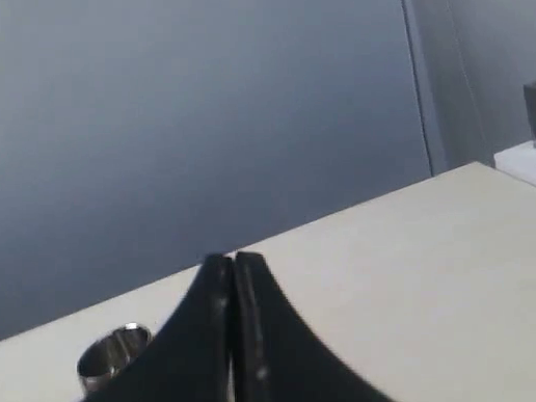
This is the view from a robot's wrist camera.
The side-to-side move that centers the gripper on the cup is 4 inches to the left.
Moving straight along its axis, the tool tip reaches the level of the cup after 11 inches.
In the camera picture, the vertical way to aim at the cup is down.
